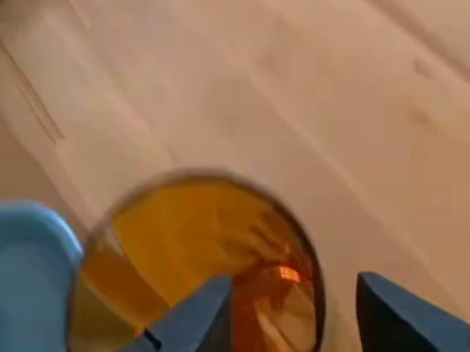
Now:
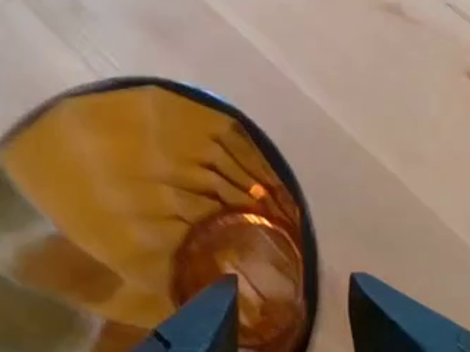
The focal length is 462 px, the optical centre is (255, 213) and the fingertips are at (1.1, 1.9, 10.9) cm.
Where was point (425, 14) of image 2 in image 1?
[446, 124]
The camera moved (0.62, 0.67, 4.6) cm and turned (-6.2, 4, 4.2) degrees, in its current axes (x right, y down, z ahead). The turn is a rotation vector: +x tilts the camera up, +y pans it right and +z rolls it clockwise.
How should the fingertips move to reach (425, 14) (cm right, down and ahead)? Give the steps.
Match in image 1: (446, 124)
Lens distortion: small
Corrected for the turn = (446, 124) rotated by (6.2, -4, -4.2) degrees = (405, 61)
Parallax in y = 61 - 14 = 47 px
Pixels from centre = 61 - 213 = -152 px
Depth = (focal length * move down - pixels from centre * move ahead) / parallax = (462 * 0.67 - (-152) * 4.6) / 47 = (309.54 - (-699.2)) / 47 = 1008.74 / 47 = 21.5 cm
Right of the camera = (x - centre x) * depth / focal length = (425 - 255) * 21.5 / 462 = 7.9 cm
Down from the camera = (y - centre y) * depth / focal length = (14 - 213) * 21.5 / 462 = -9.3 cm
Offset = (right, down, depth) - fingertips = (7.9, -9.3, 21.5) - (1.1, 1.9, 10.9) = (6.8, -11.2, 10.6) cm
Would closing now pinch that exact spot? no
